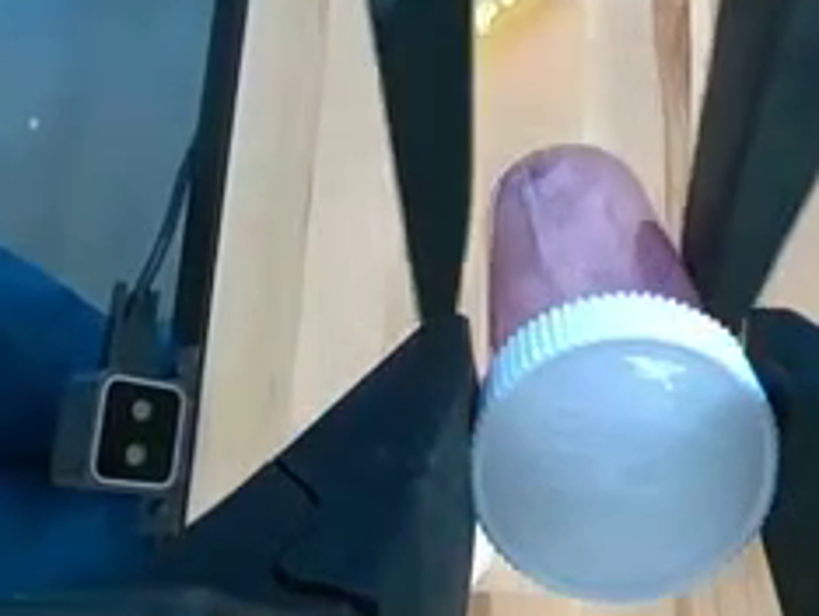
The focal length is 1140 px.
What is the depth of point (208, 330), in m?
0.501
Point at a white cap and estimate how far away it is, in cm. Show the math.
Pixel: (624, 428)
Endpoints: (624, 295), (624, 600)
Span in the image = 600 − 295 = 305 px
Real span ≈ 2.6 cm
Depth = focal length × real span ÷ span in the image = 1140 × 2.6 ÷ 305 = 9.7 cm
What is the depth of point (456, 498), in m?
0.084
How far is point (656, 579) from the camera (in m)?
0.096
